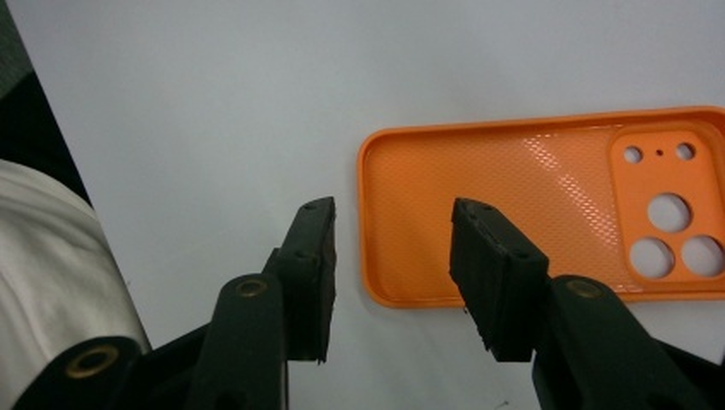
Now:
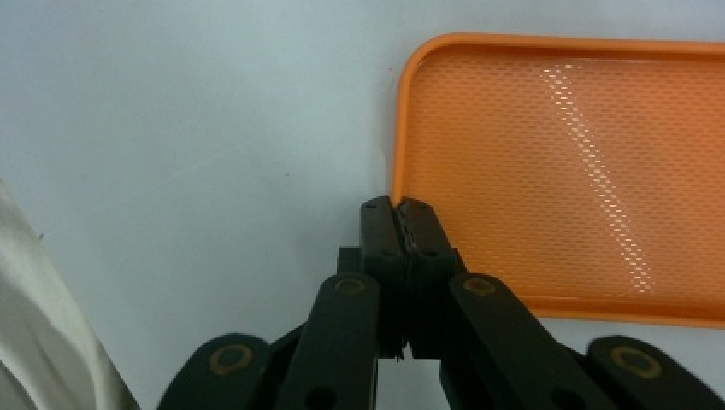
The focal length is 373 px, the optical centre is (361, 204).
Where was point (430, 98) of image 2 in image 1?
[379, 170]
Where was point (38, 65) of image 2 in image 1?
[143, 179]
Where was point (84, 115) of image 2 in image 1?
[166, 205]
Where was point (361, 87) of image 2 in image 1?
[336, 169]
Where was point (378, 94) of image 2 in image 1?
[347, 172]
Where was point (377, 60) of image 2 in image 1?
[344, 152]
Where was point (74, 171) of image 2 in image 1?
[157, 241]
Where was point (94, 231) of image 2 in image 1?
[166, 281]
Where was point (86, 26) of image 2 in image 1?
[172, 154]
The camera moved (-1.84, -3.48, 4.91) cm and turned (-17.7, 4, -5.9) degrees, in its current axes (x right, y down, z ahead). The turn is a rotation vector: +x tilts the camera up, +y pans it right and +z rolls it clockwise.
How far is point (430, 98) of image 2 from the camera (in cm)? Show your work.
Same point in image 1: (379, 170)
Lens distortion: small
Corrected for the turn = (379, 170) rotated by (17.7, -4, 5.9) degrees = (363, 48)
Parallax in x = 363 - 430 = -67 px
Pixels from centre = 363 - 361 = 2 px
Depth = (focal length × move right - pixels from centre × move ahead) / parallax = (373 × (-1.84) - 2 × 4.91) / (-67) = (-686.32 - 9.82) / (-67) = -696.14 / (-67) = 10.4 cm
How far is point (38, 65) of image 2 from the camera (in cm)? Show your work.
Same point in image 1: (143, 179)
Lens distortion: small
Corrected for the turn = (143, 179) rotated by (17.7, -4, 5.9) degrees = (96, 25)
Parallax in x = 96 - 38 = 58 px
Pixels from centre = 96 - 361 = -265 px
Depth = (focal length × move right - pixels from centre × move ahead) / parallax = (373 × (-1.84) - (-265) × 4.91) / 58 = (-686.32 - (-1301.15)) / 58 = 614.83 / 58 = 10.6 cm
